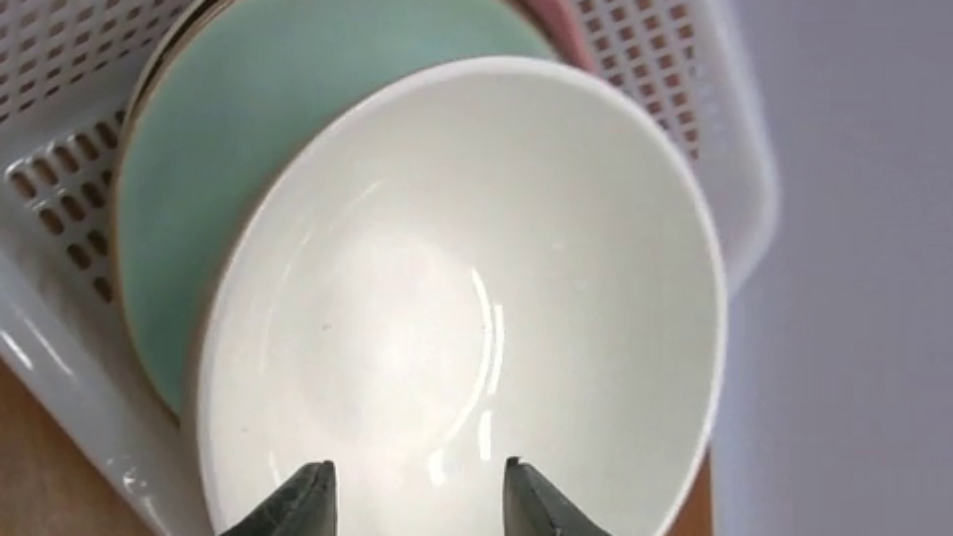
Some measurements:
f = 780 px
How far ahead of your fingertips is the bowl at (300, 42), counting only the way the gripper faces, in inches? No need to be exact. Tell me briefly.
Still 6 inches.
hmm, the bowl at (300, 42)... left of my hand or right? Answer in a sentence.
Pretty sure it's left.
